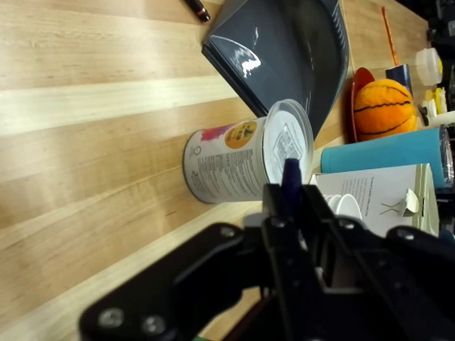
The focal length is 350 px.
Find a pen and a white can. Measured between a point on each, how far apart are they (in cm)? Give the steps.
Pen: at (202, 13), depth ~ 34.9 cm
White can: at (237, 153), depth ~ 28.1 cm
Gap across the image ~ 14.8 cm
Depth gap = 34.9 - 28.1 = 6.8 cm
Distance = sqrt(gap across the image**2 + depth gap**2) = sqrt(14.8**2 + 6.8**2) = 16.3 cm
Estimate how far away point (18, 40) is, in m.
0.219
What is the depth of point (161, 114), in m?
0.306
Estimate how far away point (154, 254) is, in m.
0.287
